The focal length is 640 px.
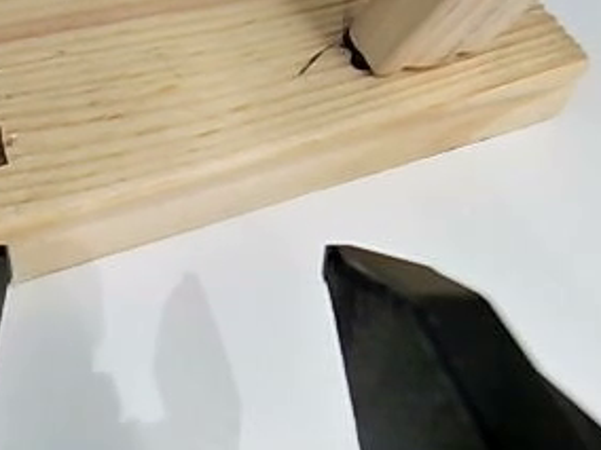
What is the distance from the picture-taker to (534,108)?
0.685 ft

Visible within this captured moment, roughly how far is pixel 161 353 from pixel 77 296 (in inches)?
1.04

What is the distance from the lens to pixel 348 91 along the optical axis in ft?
0.587

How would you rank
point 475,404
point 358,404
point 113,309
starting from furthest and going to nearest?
point 113,309
point 358,404
point 475,404

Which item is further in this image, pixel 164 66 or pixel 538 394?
pixel 164 66

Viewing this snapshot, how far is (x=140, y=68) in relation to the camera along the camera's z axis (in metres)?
0.169

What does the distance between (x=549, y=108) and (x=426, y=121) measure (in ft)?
0.165

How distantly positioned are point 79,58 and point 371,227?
0.307 feet

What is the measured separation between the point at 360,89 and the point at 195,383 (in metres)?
0.090

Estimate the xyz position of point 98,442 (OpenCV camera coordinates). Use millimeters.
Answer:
(-46, 50, 142)

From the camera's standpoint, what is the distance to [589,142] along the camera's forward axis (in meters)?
0.219

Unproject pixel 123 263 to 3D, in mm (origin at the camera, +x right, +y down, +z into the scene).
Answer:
(-47, 10, 165)

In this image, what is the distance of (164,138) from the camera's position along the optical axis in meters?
0.159

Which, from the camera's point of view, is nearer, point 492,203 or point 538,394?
point 538,394

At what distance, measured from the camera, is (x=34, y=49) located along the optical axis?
0.165m

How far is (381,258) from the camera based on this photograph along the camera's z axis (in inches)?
4.06

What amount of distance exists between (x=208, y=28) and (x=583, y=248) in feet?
0.403

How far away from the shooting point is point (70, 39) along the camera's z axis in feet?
0.556

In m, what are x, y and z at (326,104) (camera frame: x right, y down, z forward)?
(0.007, -0.032, 0.175)

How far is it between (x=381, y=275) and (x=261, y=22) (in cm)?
11.9

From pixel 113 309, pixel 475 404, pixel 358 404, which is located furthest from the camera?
pixel 113 309

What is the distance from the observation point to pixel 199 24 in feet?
0.594

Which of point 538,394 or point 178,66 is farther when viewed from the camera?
point 178,66
